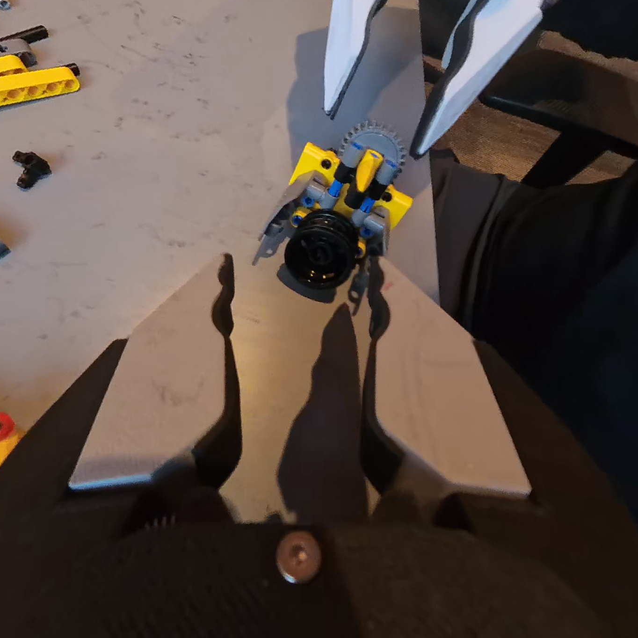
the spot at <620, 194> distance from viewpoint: 25.0 cm
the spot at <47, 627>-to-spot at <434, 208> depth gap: 28.9 cm
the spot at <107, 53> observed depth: 18.3 cm
